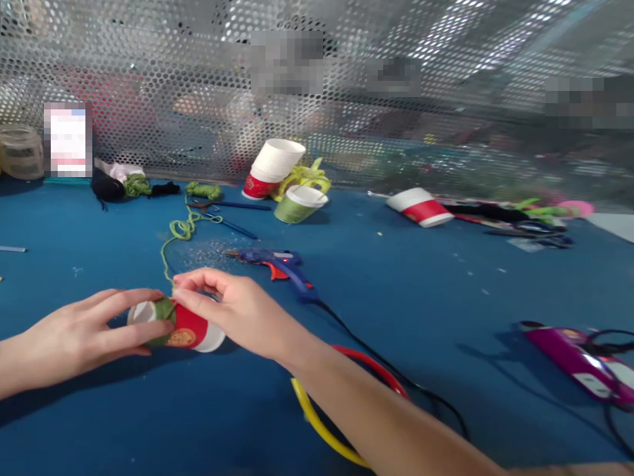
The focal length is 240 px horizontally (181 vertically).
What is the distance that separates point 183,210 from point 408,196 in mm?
521

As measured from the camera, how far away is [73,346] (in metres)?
0.123

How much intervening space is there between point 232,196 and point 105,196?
27.1 cm

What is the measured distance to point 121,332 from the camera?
14.4 centimetres

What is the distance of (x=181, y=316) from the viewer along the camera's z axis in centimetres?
20.4

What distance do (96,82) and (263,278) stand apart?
0.490 m

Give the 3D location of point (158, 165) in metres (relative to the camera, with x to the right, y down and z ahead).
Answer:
(-0.300, -0.212, 0.453)

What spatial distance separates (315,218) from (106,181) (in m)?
0.433

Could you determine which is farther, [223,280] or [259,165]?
[259,165]

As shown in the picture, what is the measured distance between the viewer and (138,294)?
6.79 inches

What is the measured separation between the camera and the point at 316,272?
45.8 centimetres

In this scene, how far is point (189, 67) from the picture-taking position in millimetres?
319

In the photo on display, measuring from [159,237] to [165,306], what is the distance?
192 millimetres

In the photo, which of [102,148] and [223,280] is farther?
[102,148]

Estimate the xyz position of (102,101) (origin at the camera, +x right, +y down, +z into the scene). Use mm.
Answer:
(-311, -310, 290)

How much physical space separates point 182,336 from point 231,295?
0.235ft

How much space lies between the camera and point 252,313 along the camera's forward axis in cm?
19.9

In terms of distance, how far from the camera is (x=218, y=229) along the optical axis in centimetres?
42.3

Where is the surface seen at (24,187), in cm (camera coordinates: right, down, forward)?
(-47.4, -12.0, 25.2)

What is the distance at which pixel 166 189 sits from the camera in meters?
0.433
